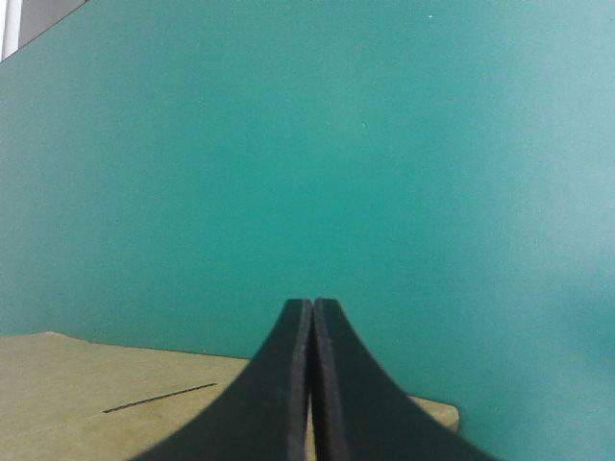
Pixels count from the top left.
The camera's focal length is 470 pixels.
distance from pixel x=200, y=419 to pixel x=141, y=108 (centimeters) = 41.1
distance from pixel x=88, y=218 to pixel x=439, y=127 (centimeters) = 37.9
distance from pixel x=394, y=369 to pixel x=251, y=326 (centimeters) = 11.4
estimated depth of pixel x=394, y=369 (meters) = 0.253
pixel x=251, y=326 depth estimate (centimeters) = 32.9
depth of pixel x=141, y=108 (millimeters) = 437
